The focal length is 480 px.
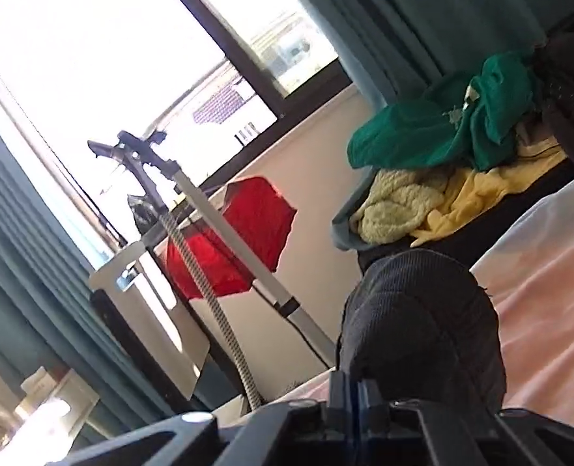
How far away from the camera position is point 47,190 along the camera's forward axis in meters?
1.67

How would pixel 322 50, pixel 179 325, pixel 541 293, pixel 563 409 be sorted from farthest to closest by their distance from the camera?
pixel 322 50
pixel 179 325
pixel 541 293
pixel 563 409

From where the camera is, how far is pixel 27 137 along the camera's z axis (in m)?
1.76

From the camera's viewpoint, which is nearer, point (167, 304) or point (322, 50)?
point (167, 304)

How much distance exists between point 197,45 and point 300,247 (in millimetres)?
845

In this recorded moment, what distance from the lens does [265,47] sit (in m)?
1.66

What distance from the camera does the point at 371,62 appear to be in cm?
142.2

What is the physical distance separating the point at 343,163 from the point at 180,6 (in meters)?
0.86

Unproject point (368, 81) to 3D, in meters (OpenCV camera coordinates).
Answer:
(0.242, -0.472, 1.437)

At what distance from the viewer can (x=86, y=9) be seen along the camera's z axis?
1688mm

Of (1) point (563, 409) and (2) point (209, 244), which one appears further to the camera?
(2) point (209, 244)

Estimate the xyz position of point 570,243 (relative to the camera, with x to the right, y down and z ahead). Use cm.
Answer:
(23.8, 0.6, 36.1)

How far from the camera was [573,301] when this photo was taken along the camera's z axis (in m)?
0.32

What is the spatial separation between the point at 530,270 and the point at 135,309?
861 millimetres

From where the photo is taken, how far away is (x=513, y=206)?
0.97 metres

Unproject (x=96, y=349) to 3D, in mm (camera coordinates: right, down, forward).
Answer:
(-771, 449, 1796)

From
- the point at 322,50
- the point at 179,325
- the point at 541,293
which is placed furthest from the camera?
the point at 322,50

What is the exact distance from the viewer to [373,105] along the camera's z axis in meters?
1.46

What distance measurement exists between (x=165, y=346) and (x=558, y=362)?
3.024 ft

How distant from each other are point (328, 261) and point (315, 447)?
166.0 cm

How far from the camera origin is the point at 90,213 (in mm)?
1824

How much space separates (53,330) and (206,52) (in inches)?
48.55

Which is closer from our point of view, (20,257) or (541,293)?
(541,293)
